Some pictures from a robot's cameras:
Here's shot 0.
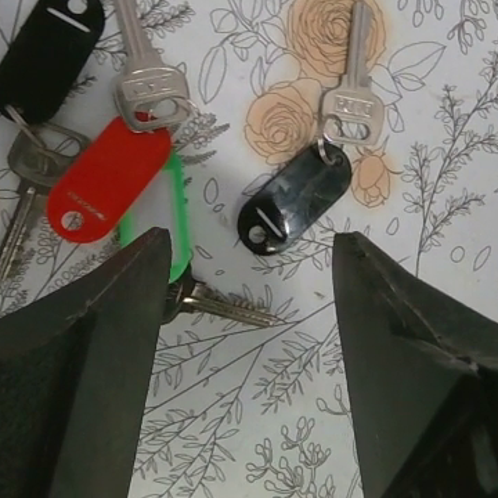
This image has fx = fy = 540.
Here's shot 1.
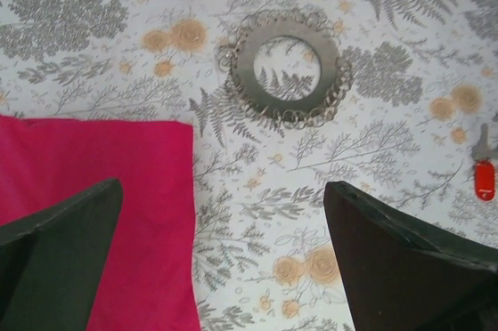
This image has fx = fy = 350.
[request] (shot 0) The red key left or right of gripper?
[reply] Left.
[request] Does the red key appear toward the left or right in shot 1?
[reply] Right.
